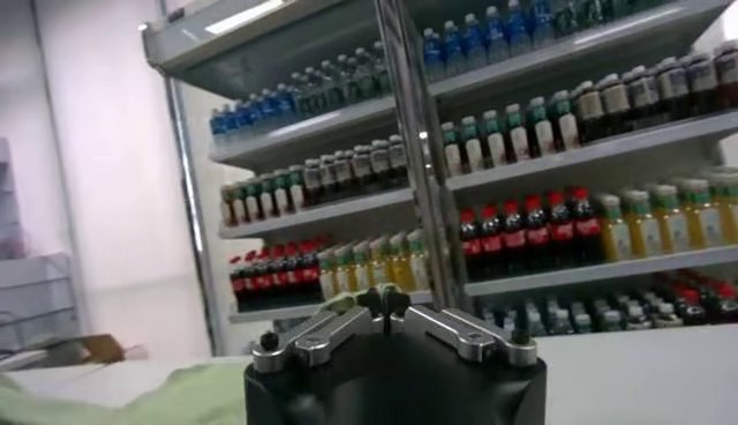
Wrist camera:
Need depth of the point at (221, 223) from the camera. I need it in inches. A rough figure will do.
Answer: It's 65 in away.
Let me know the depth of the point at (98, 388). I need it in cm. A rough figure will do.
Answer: Maybe 70 cm.
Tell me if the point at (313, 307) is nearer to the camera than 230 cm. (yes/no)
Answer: Yes
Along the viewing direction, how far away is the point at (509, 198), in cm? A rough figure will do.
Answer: Roughly 147 cm from the viewpoint.
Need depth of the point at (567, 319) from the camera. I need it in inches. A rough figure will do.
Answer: The depth is 47 in.
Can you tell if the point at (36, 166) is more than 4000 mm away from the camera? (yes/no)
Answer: No
